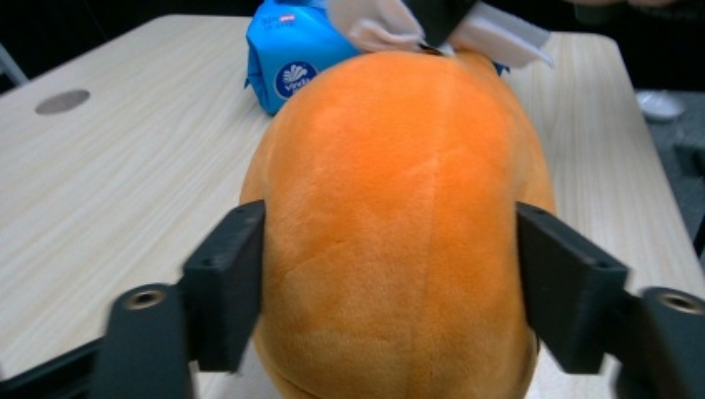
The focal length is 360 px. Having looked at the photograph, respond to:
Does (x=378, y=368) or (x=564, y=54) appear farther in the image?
(x=564, y=54)

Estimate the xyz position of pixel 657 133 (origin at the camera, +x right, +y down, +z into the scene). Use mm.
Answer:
(1084, -235, 1272)

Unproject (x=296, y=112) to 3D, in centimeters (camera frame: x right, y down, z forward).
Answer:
(-1.4, -2.2, 9.2)

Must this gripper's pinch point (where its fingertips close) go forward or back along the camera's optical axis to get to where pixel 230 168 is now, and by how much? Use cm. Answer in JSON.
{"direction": "forward", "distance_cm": 15.0}

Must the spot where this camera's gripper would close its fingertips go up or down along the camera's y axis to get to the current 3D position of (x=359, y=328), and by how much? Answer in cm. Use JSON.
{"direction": "down", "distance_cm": 1.8}

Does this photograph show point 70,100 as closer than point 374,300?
No

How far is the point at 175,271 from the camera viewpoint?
20.1 centimetres

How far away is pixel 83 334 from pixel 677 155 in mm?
1594

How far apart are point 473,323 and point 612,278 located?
26 millimetres

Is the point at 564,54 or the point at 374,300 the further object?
the point at 564,54

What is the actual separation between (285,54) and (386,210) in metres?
0.23

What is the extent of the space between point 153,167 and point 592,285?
0.944ft

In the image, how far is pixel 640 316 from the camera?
0.198 ft

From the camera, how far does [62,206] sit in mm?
248

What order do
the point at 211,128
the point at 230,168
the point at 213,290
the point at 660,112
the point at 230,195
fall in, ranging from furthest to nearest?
the point at 660,112 → the point at 211,128 → the point at 230,168 → the point at 230,195 → the point at 213,290

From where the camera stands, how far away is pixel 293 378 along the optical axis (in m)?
0.08

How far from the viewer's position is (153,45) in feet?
1.49

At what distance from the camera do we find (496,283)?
7.5cm

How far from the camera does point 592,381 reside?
0.15m

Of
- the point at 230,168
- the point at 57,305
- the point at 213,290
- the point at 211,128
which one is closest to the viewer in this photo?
the point at 213,290

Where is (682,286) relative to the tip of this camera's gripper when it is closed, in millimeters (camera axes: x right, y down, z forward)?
(150, 35, 60)

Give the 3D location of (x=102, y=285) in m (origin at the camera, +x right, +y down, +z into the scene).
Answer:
(-0.139, 0.048, 0.199)

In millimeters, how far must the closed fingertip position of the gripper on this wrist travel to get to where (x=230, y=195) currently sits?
160

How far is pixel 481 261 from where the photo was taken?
74 mm

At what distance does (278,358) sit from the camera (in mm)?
79

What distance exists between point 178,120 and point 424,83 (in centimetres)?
29.0

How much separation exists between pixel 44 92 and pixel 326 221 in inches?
18.13
